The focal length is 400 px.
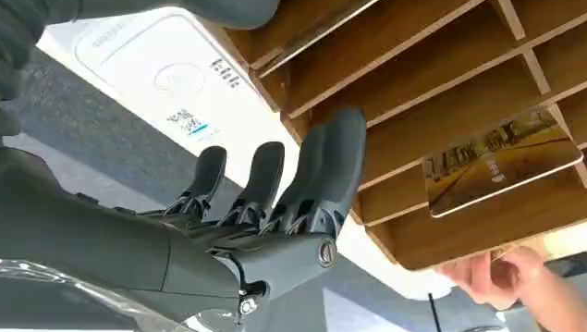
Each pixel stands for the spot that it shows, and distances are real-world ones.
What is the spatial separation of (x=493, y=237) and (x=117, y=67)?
0.741 feet

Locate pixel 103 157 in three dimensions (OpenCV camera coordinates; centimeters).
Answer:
(-73.2, -3.3, 151.6)

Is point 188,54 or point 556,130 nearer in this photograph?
point 556,130

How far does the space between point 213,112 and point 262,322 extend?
0.967 metres

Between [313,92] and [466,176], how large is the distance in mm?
73

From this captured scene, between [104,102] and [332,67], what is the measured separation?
1.317 m

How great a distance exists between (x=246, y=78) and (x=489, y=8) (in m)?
0.140

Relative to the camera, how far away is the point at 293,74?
197mm

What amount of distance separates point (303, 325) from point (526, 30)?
111.1 cm

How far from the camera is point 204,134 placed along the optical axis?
0.941 ft

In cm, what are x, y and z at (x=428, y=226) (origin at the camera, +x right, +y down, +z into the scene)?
(7.3, 3.2, 21.9)

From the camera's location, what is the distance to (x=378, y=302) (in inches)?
113.76

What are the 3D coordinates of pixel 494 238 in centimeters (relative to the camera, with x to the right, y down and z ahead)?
(9.7, 3.5, 19.6)

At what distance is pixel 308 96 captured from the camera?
18.0cm

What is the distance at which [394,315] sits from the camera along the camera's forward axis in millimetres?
3142

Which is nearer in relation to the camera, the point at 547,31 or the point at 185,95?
the point at 547,31

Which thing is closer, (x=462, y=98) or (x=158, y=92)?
(x=462, y=98)

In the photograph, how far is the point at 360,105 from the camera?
0.188 m

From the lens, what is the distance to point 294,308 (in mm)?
1160

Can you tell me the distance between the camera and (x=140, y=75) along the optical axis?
0.789ft

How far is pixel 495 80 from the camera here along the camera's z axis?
0.587 feet
